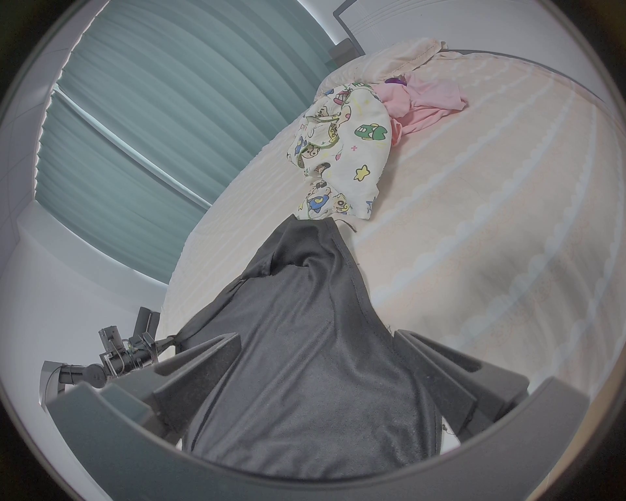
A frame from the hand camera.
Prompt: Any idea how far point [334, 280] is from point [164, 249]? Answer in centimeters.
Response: 236.6

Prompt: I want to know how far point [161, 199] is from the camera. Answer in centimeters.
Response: 127.8

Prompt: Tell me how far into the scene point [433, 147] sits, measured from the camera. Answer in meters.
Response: 0.203

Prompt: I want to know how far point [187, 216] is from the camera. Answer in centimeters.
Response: 149.8

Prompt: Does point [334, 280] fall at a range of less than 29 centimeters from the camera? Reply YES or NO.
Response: YES

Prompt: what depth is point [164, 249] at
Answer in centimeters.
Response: 167.4

